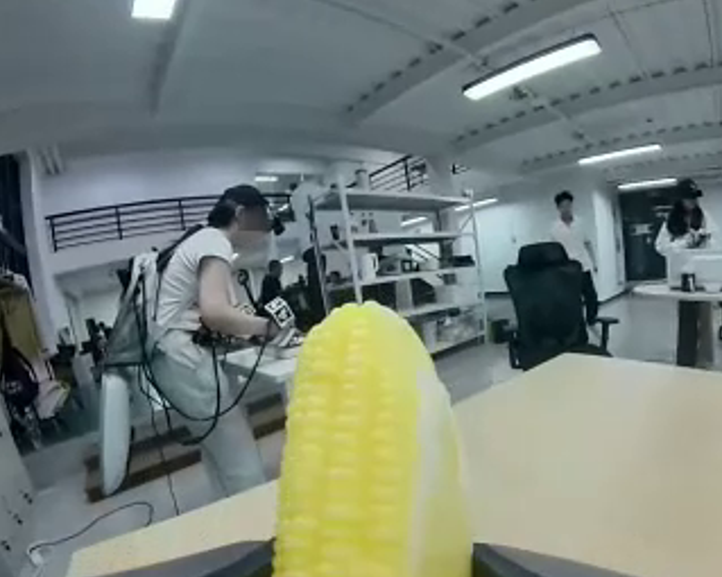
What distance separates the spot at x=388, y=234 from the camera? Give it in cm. About 344.4 centimetres.
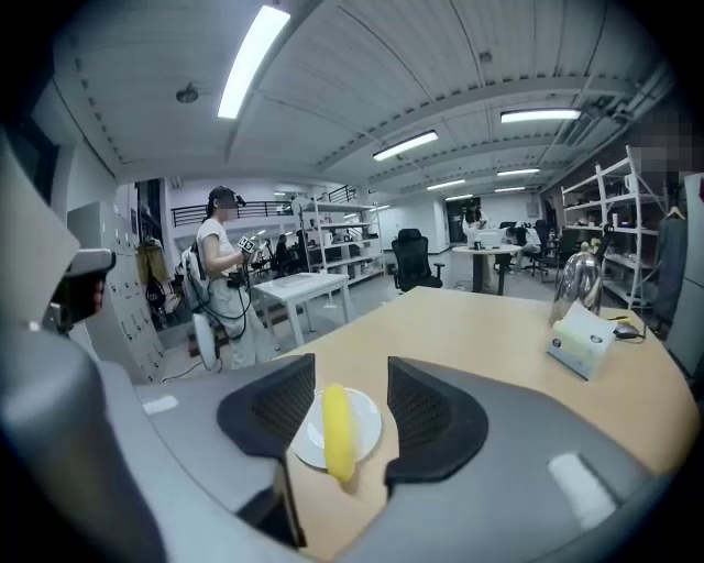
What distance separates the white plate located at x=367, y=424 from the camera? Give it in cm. About 22.0 centimetres.
